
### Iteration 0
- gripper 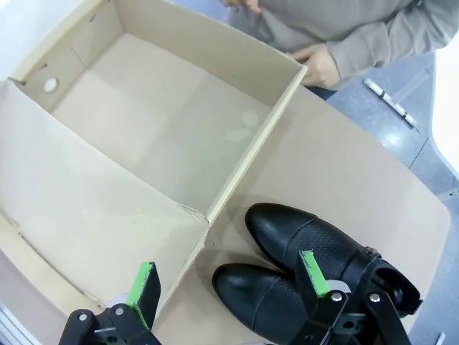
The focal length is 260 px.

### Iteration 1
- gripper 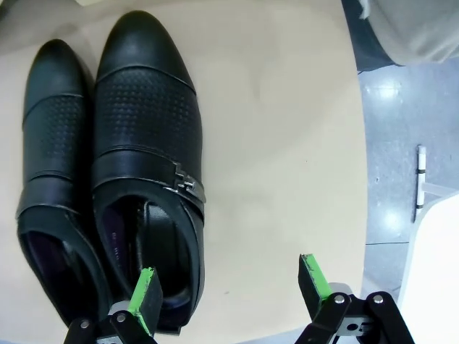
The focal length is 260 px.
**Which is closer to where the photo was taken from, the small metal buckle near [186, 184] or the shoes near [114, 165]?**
The shoes sits closer.

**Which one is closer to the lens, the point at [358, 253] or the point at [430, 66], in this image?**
I'd say the point at [358, 253].

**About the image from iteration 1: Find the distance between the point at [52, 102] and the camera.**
Approximately 18.1cm.

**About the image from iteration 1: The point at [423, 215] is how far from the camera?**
The depth is 31.1cm.

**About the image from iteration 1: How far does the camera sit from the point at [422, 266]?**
It's roughly 32.4cm from the lens.

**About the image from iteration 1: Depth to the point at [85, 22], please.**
Approximately 21.5cm.

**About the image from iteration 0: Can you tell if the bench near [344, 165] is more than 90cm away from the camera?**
No

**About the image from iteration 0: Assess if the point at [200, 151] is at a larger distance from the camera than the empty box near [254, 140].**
Yes

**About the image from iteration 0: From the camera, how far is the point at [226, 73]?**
Roughly 37.5cm.

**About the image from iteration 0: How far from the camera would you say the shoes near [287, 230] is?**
Roughly 31.0cm from the viewpoint.

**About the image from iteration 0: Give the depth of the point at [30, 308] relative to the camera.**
I'd say 28.6cm.

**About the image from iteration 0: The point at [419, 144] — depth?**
About 145.1cm from the camera.

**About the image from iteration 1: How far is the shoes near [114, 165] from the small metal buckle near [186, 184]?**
About 5.1cm apart.

